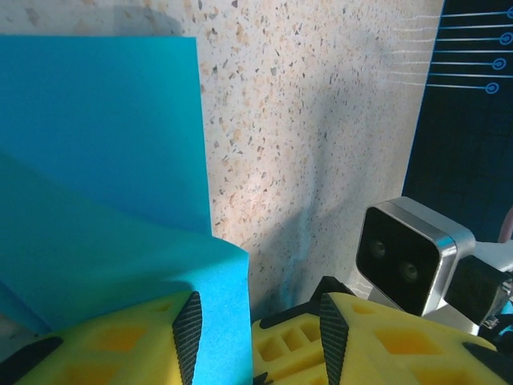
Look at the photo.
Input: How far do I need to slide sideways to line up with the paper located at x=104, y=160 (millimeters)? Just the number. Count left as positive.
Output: 37
